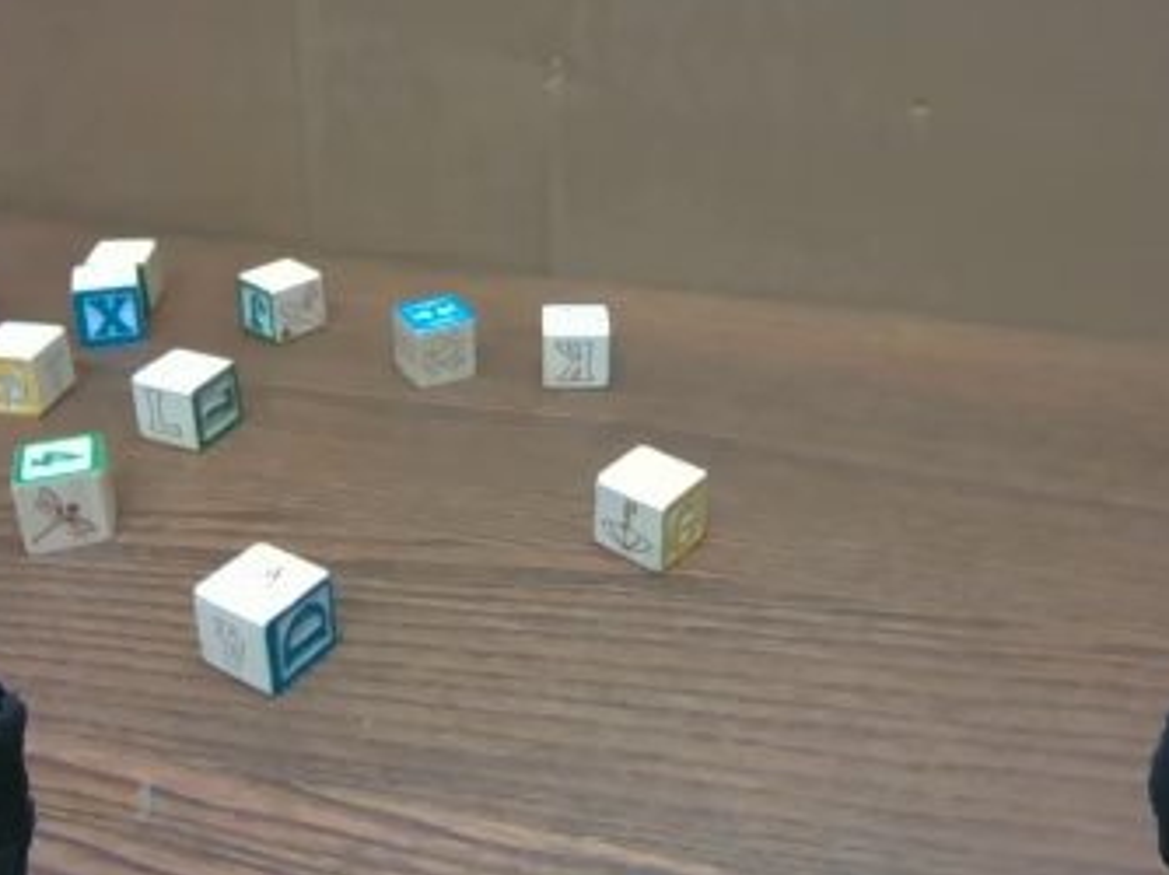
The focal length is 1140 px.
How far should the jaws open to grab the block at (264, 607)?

Close to 4.5 centimetres.

